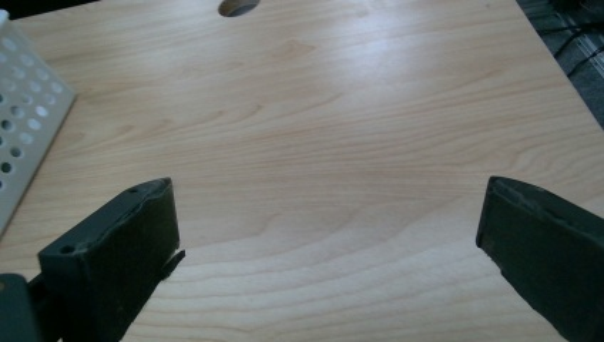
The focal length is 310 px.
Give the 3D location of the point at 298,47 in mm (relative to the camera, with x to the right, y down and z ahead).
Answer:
(-3, -110, 278)

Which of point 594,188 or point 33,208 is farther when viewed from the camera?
point 33,208

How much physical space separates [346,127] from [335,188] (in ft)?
0.162

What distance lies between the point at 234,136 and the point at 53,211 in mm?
150

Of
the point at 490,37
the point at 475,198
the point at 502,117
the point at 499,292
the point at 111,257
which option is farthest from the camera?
the point at 490,37

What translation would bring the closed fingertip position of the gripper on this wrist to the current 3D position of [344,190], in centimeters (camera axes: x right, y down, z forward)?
(1.8, 0.6, 8.2)

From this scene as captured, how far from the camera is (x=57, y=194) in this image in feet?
0.799

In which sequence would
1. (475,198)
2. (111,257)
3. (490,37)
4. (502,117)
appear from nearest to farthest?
1. (111,257)
2. (475,198)
3. (502,117)
4. (490,37)

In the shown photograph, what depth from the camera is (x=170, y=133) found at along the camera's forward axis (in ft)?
0.833

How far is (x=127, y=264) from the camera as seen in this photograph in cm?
6.6

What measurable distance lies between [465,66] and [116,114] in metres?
0.296

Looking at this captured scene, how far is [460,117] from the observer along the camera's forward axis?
205 mm

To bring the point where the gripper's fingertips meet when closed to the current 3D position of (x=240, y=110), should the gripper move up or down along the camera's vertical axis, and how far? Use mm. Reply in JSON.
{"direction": "up", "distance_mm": 55}

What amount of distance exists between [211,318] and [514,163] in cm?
19.5

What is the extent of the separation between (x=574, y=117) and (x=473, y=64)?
7.2 cm

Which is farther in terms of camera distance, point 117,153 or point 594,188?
point 117,153

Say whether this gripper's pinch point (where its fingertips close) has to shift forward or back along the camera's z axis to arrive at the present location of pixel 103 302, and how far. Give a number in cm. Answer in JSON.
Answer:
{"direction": "back", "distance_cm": 5.3}

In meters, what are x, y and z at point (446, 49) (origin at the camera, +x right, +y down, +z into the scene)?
(0.113, -0.095, 0.240)

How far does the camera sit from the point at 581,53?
0.895 metres

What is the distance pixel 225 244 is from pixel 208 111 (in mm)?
120

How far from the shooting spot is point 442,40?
246mm

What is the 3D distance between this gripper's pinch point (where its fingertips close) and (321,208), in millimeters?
80

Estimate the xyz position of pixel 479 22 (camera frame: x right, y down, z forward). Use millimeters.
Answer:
(144, -120, 248)

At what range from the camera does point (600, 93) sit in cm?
81.4

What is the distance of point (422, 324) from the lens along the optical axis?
14.8 centimetres

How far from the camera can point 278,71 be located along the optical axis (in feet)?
0.874

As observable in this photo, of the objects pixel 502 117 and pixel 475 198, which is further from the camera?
pixel 502 117
